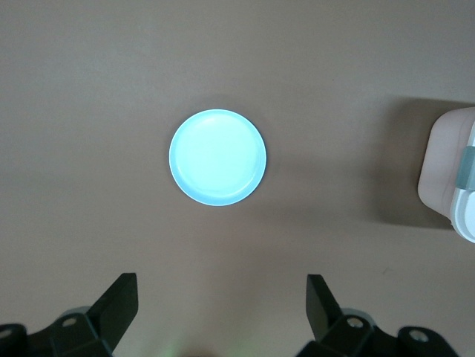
[request] In this image, is the blue plate at <217, 148> narrower than 150 millimetres? True or false?
[reply] False.
